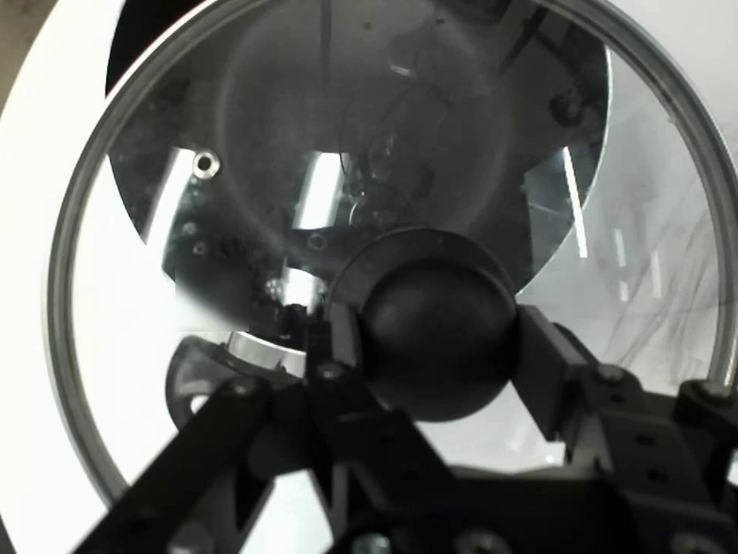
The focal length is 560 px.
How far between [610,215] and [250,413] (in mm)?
337

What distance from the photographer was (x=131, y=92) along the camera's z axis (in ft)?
0.621

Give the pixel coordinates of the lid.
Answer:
(373, 138)

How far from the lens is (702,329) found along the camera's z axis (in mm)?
362

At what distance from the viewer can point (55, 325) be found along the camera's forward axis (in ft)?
0.623

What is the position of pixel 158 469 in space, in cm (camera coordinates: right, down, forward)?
(-3.5, 3.2, 9.2)

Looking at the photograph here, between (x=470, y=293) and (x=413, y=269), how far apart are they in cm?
1.7

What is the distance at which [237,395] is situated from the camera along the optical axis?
0.112 metres

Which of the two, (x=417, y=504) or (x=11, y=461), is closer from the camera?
(x=417, y=504)

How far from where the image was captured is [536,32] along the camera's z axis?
0.208m

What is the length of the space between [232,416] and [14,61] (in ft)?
4.251

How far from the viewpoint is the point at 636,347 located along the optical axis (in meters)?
0.400

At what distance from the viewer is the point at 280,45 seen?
195 millimetres

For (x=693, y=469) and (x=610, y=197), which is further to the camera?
(x=610, y=197)

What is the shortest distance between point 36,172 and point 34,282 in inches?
3.27

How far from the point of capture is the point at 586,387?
0.125m

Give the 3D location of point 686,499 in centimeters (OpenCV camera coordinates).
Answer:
(4.7, 3.3, 8.7)

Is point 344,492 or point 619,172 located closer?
point 344,492
